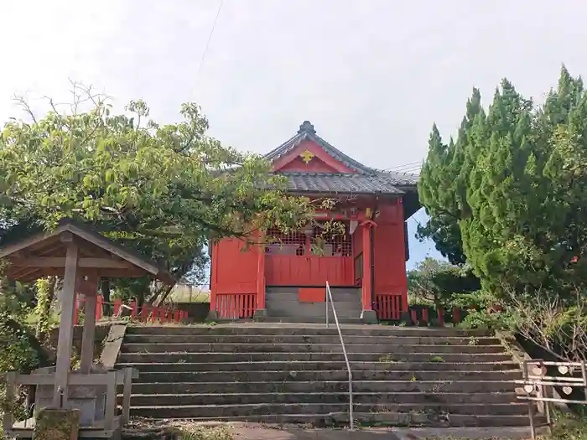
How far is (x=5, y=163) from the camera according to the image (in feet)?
19.3

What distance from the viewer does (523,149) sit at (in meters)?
10.9

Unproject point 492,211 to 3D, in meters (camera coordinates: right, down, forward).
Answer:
(4.06, -0.17, 10.91)

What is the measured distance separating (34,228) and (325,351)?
606 cm

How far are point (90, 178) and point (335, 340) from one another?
6783 millimetres

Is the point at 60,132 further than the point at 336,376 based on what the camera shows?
No

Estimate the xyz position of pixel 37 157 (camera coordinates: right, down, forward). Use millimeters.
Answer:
(-2979, -722, 6227)

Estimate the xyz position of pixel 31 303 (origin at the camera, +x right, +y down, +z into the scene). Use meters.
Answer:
(-5.74, 1.84, 11.72)

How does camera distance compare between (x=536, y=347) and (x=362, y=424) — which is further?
(x=536, y=347)

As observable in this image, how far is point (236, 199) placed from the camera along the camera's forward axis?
7590mm

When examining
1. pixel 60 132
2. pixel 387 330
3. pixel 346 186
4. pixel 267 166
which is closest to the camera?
pixel 60 132

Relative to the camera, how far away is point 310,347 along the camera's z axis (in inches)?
419

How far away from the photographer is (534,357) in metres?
10.7

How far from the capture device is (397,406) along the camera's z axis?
893 cm

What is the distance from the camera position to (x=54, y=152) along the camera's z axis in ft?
20.5

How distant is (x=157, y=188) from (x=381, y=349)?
6392 mm

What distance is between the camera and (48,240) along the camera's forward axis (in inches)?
253

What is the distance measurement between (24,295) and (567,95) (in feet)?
39.0

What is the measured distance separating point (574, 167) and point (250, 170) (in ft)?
22.8

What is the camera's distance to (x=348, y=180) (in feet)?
53.8

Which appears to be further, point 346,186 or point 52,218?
point 346,186

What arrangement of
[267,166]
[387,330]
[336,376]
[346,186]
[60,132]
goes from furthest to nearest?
[346,186] > [387,330] > [336,376] > [267,166] > [60,132]

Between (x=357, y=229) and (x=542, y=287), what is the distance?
623 cm
